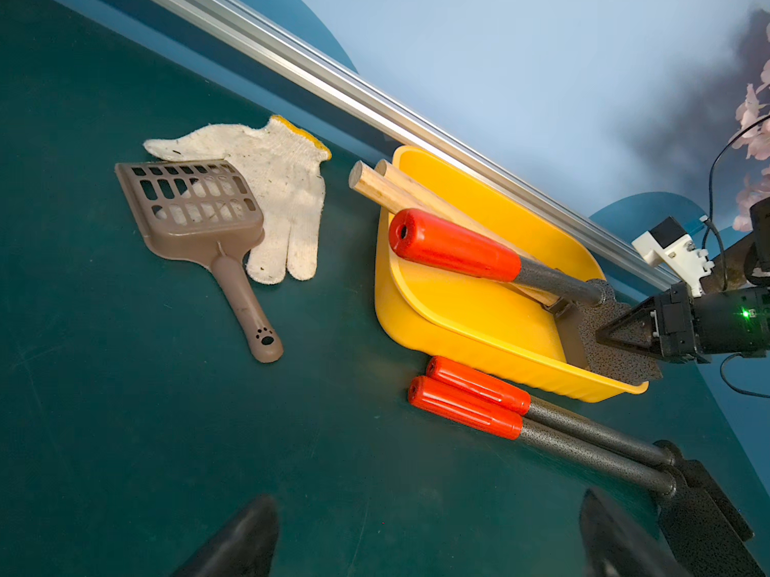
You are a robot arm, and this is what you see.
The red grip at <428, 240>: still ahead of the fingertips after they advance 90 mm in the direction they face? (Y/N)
Y

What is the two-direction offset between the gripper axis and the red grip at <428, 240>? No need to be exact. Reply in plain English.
Just 1 mm to the right and 9 mm up.

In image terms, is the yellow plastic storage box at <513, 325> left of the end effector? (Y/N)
N

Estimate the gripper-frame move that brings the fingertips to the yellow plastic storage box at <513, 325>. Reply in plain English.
Measured from the fingertips in the gripper's own frame, the yellow plastic storage box at <513, 325> lies 109 mm to the right, 131 mm down and 311 mm forward.

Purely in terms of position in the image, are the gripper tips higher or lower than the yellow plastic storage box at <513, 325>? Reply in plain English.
In the image, the gripper tips appear lower than the yellow plastic storage box at <513, 325>.

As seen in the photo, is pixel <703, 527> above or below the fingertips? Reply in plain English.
In the photo, pixel <703, 527> is below the fingertips.

